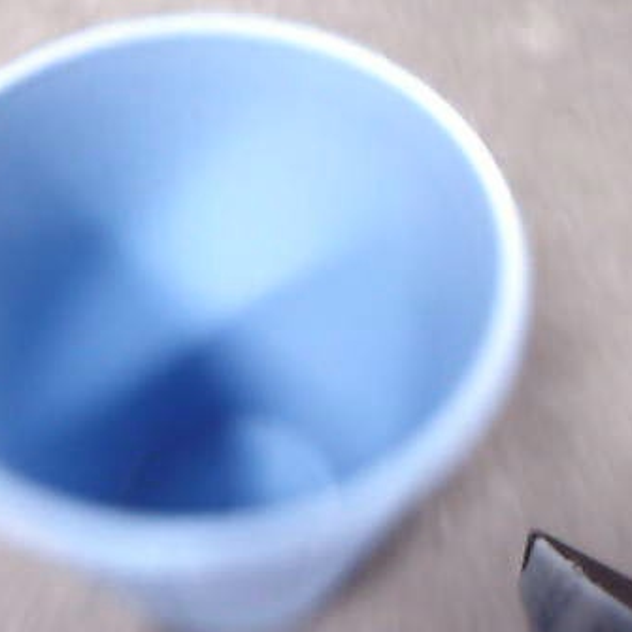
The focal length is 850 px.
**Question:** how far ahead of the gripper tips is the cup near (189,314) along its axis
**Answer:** 4.0 cm

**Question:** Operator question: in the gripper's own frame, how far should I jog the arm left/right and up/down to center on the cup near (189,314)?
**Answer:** 0.9 cm to the left / 2.7 cm up

